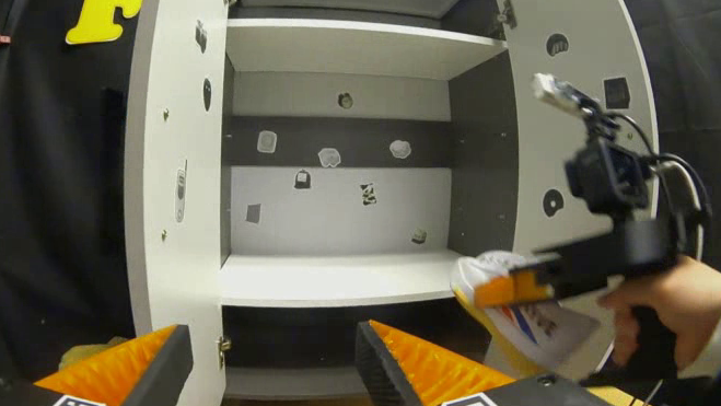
Q1. Estimate how far the point at [86, 315] lies from the point at [357, 297] in the physical scene. I need it in millimeters.
A1. 745 mm.

Q2. What's the distance to the point at [357, 297] from the camera position? I need it in millimeters.
A2. 498 mm.

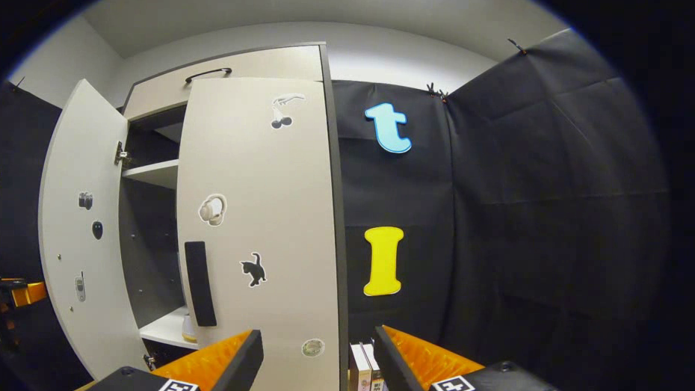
Q3. Estimate how far the point at [260, 388] lies from the point at [113, 283] in the physical scene. I need it in millimeters.
A3. 404 mm.

Q4. What's the distance to the point at [451, 235] from the camera position? I need it in millimeters.
A4. 1061 mm.

